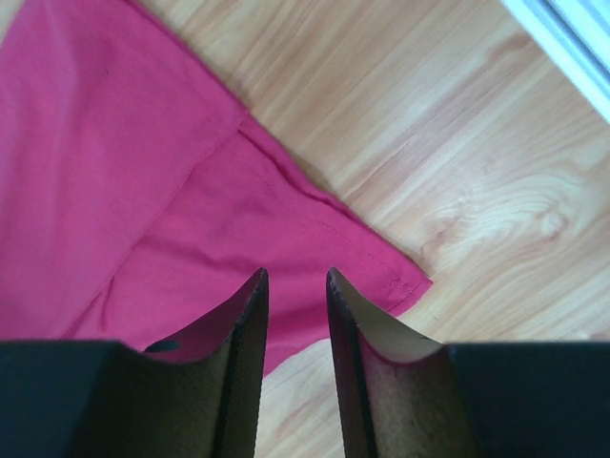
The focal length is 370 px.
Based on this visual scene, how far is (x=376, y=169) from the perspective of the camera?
213 millimetres

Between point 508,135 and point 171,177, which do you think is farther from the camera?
point 171,177

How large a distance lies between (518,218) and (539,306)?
6.1 centimetres

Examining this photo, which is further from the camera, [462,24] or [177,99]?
[177,99]

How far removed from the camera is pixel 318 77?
0.658 feet

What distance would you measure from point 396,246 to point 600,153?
0.117 m

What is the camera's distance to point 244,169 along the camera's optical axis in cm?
22.2

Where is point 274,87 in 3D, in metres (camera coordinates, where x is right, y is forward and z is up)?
(-0.015, 0.205, 0.078)

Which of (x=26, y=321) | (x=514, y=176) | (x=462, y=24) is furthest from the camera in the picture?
(x=26, y=321)

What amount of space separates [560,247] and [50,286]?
0.344m

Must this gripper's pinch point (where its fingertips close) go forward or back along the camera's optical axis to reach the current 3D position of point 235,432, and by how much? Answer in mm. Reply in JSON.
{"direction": "back", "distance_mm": 77}

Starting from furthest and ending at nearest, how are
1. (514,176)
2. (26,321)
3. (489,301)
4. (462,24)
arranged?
(26,321)
(489,301)
(514,176)
(462,24)

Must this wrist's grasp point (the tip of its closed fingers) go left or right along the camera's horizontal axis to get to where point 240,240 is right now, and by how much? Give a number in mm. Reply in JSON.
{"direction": "left", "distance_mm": 38}

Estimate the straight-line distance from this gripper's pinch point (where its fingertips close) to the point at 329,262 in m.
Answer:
0.088

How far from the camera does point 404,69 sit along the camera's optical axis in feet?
0.634

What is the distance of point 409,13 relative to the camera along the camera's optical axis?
0.185m

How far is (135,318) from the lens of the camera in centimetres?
27.0

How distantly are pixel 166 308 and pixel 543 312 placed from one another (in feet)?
0.821

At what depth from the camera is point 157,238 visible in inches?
9.68

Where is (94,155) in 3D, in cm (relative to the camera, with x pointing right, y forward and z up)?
(-13.0, 23.1, 4.6)

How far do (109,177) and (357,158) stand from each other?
15.8 centimetres

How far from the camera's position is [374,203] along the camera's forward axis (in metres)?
0.219

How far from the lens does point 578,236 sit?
209mm

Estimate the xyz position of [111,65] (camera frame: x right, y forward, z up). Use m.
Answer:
(-0.109, 0.212, 0.094)

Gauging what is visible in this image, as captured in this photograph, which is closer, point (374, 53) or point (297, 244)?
point (374, 53)

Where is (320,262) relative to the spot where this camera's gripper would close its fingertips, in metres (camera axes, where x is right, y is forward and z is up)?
(0.014, 0.086, -0.002)

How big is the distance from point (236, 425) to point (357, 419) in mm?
23
